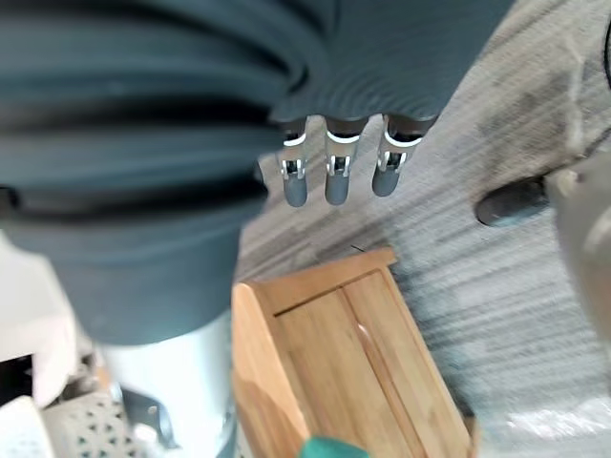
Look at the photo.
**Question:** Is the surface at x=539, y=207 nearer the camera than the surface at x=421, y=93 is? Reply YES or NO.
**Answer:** NO.

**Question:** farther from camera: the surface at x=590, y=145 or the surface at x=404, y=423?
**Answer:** surface at x=590, y=145

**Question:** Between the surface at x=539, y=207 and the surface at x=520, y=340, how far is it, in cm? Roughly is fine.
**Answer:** 26

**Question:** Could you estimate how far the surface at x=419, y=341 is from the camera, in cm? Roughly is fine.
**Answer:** 57

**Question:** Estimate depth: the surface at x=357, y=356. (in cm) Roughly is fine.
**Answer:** 38

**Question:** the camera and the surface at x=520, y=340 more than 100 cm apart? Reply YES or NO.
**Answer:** NO.

